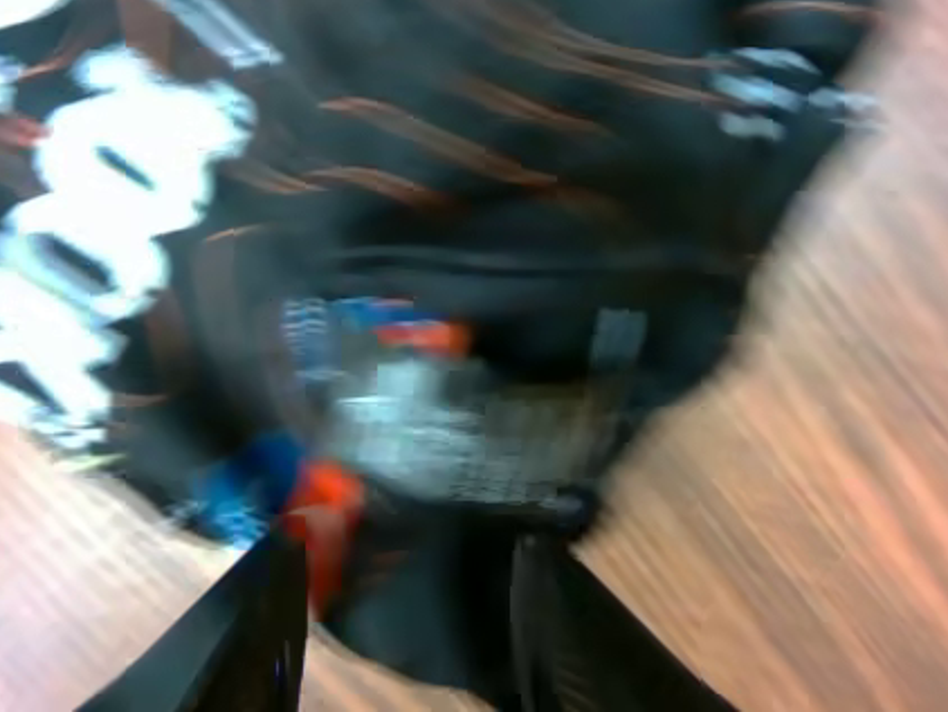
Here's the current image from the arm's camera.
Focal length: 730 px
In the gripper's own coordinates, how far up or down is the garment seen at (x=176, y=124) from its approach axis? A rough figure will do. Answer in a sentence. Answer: In the tool frame, the vertical correction needed to align with the garment seen at (x=176, y=124) is 4 cm up.
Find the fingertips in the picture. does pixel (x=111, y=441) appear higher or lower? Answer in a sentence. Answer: In the picture, pixel (x=111, y=441) appears higher than the fingertips.
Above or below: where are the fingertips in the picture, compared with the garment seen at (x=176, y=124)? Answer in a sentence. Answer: In the picture, the fingertips are below the garment seen at (x=176, y=124).
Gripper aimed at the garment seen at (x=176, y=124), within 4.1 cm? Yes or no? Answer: No
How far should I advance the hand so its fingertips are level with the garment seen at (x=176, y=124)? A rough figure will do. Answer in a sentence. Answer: Measured along the approach axis, the fingertips are short of the garment seen at (x=176, y=124) by 8 cm.
